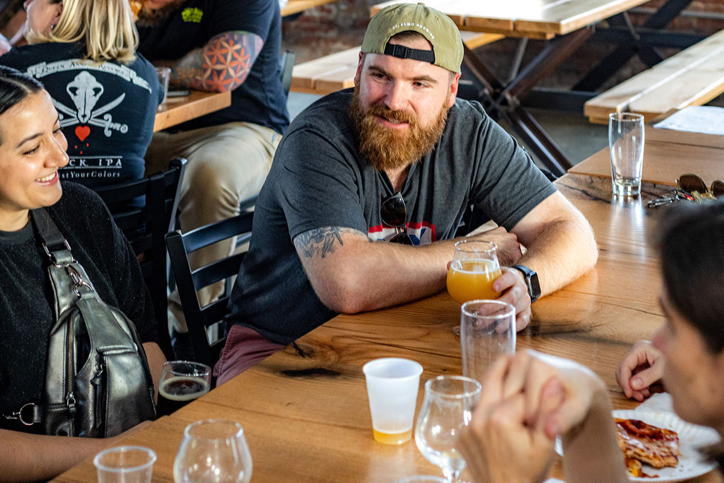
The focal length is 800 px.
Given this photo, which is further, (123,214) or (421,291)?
(123,214)

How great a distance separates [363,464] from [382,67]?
3.83 feet

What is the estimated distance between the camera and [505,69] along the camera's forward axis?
25.8 ft

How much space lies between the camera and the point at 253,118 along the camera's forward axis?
3924 mm

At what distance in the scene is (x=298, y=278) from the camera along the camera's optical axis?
194 cm

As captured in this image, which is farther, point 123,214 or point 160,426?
point 123,214

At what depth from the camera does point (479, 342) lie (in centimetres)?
125

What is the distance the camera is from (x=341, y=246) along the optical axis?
1.76 m

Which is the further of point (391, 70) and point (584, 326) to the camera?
point (391, 70)

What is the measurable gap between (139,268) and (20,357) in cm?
40

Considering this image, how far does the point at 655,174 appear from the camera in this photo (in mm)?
2529

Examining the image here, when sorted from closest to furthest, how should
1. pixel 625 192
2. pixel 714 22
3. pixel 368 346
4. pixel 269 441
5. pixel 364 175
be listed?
pixel 269 441 → pixel 368 346 → pixel 364 175 → pixel 625 192 → pixel 714 22

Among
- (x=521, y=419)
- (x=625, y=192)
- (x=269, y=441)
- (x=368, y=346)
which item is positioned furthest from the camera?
(x=625, y=192)

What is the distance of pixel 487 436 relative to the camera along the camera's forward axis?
34.5 inches

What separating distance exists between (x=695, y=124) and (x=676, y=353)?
2.53 meters

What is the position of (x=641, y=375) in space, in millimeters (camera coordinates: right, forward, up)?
(453, 1306, -218)

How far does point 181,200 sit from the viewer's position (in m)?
3.52

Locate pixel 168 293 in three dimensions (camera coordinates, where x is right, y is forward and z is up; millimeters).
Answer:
(-812, 3379, -219)

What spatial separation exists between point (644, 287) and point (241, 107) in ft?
8.49

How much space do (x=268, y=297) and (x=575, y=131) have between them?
5257 mm

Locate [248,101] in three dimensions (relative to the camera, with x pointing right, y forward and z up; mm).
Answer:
(-552, 3928, 685)

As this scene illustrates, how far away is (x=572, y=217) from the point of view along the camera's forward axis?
2027 millimetres

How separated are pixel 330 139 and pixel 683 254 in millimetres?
1225
